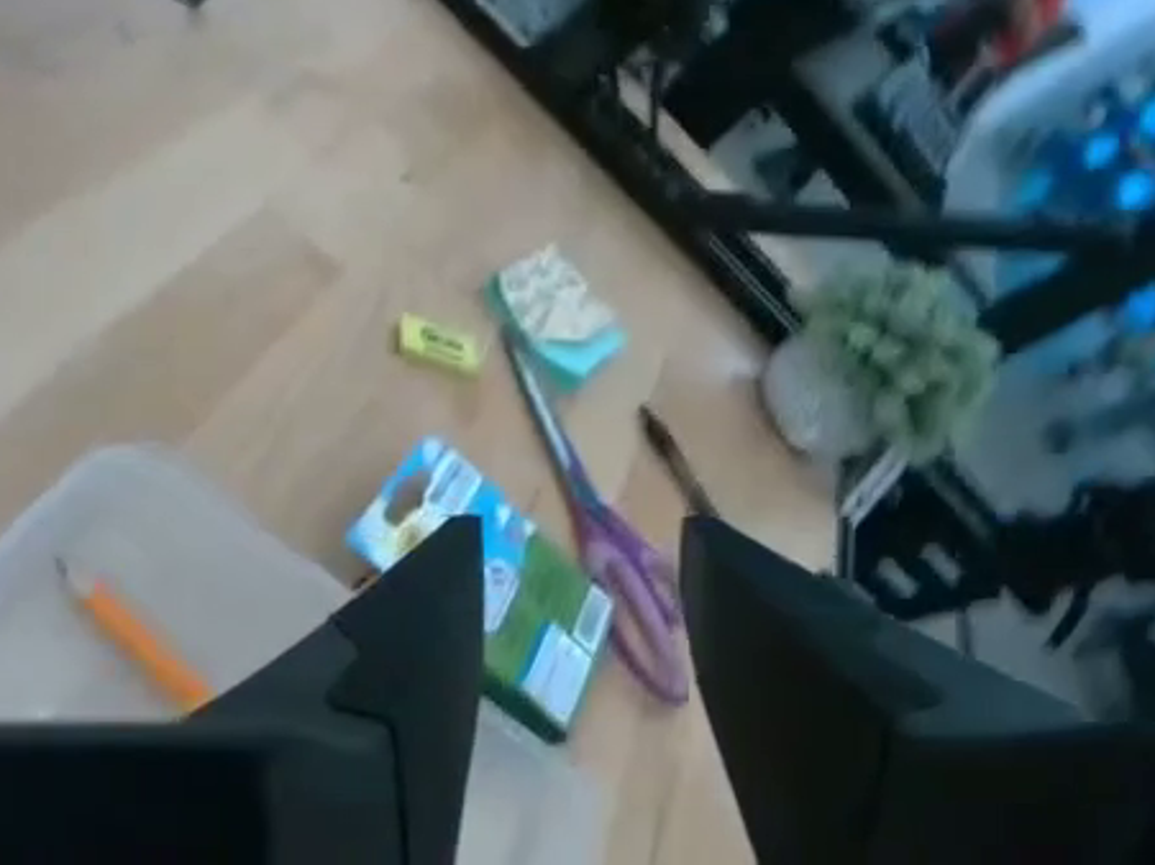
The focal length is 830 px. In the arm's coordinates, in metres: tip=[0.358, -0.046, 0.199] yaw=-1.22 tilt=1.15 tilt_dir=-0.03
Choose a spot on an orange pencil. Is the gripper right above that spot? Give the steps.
Orange pencil: pixel (121, 623)
Going straight down, the gripper lands at: (99, 820)
Offset right in the picture ≈ -0.011 m (measured in the arm's xy plane; from this camera angle, the point appears right of the landing spot)
Offset up in the picture ≈ 0.055 m
Picture right, in the arm's axes = (cos(yaw), sin(yaw)) = (cos(-1.22), sin(-1.22)) = (0.344, -0.939)
Picture up, in the arm's axes = (-sin(yaw), cos(yaw)) = (0.939, 0.344)
Move = offset right · picture right + offset up · picture up = -0.011 · (0.344, -0.939) + 0.055 · (0.939, 0.344) = (0.048, 0.029) m
Target = tip + move = (0.358, -0.046) + (0.048, 0.029) = (0.406, -0.017) m
Length of the move = √(0.048² + 0.029²) = 0.056 m
Lined up (within 0.02 m)? 0.056 ≥ 0.02, so no
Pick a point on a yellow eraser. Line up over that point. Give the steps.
Yellow eraser: pixel (428, 341)
Going straight down, the gripper lands at: (99, 820)
Offset right in the picture ≈ 0.088 m
Offset up in the picture ≈ 0.225 m
Picture right, in the arm's axes = (cos(yaw), sin(yaw)) = (cos(-1.22), sin(-1.22)) = (0.344, -0.939)
Picture up, in the arm's axes = (-sin(yaw), cos(yaw)) = (0.939, 0.344)
Move = offset right · picture right + offset up · picture up = 0.088 · (0.344, -0.939) + 0.225 · (0.939, 0.344) = (0.242, -0.005) m
Target = tip + move = (0.358, -0.046) + (0.242, -0.005) = (0.600, -0.051) m
Length of the move = √(0.242² + (-0.005)²) = 0.242 m
Lined up to begin with (within 0.02 m)? 0.242 ≥ 0.02, so no
